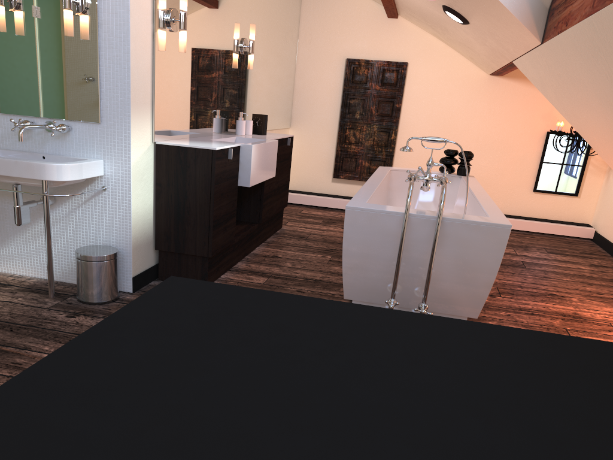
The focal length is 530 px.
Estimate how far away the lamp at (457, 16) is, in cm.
380.3
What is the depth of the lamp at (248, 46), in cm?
413.4
